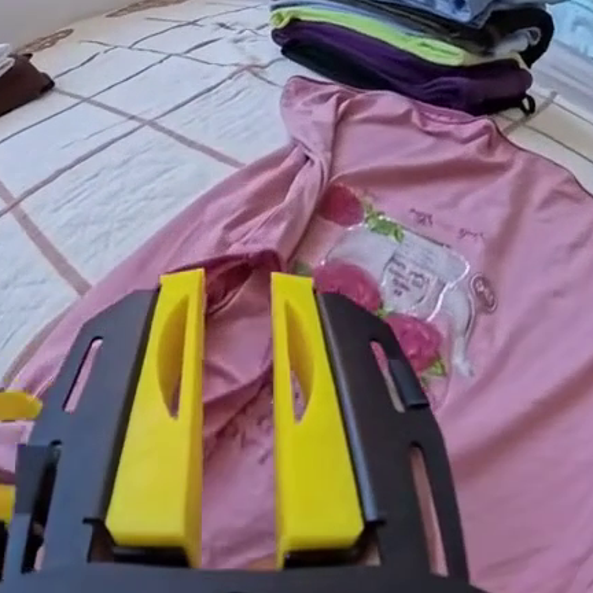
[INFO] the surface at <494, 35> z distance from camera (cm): 38.8
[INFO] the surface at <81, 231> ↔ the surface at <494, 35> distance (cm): 52.1
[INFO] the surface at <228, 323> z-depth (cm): 25.1
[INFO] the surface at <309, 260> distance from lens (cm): 29.2
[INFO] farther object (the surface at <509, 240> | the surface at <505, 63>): surface at <505, 63>
